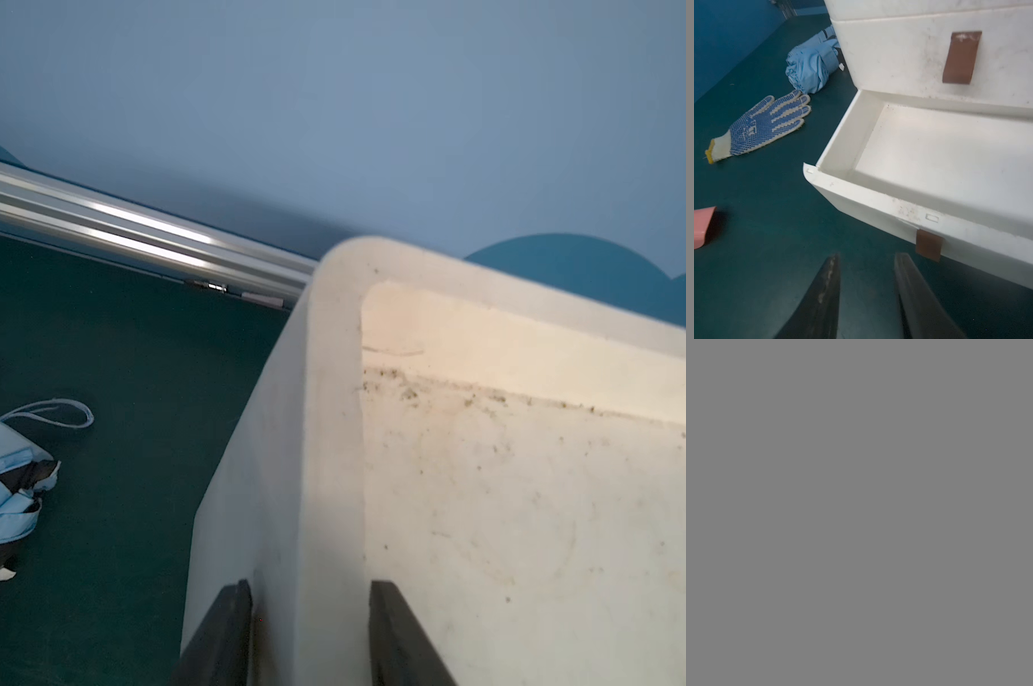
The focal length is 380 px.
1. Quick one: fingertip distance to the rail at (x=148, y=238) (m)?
The rail at (x=148, y=238) is 0.327 metres away.
